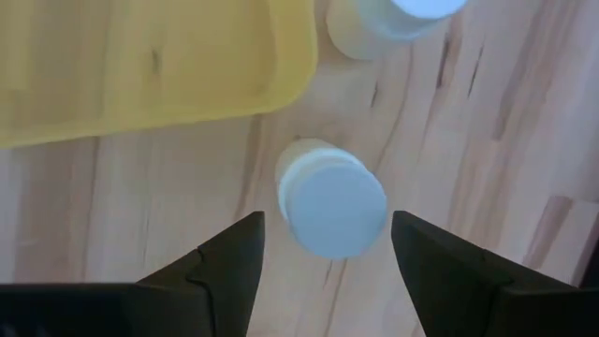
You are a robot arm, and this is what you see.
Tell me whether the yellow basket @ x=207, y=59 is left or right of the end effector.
left

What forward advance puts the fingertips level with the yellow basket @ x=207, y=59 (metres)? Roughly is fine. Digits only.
0.07

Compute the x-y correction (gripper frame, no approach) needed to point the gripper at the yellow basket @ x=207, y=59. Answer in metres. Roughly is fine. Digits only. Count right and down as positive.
(-0.06, -0.05)

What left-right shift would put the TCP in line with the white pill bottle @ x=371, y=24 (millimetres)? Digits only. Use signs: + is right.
15

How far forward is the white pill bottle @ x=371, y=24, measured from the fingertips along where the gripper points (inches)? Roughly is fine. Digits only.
1

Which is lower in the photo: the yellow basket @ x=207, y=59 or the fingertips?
the fingertips

